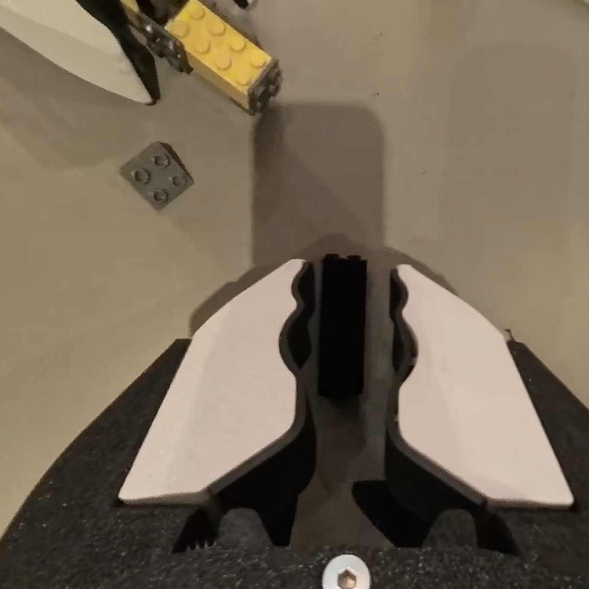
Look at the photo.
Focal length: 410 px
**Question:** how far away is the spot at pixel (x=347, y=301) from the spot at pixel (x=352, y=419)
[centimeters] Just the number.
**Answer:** 4.4

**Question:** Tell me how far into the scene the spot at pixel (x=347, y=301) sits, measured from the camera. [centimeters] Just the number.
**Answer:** 14.5

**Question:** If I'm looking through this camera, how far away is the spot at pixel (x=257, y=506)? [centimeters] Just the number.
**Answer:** 7.0

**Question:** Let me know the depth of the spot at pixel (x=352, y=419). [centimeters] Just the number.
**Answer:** 15.0

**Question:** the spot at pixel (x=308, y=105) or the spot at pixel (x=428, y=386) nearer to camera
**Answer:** spot at pixel (x=428, y=386)

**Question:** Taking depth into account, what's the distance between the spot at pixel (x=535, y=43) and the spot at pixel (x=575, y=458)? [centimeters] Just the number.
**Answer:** 17.4

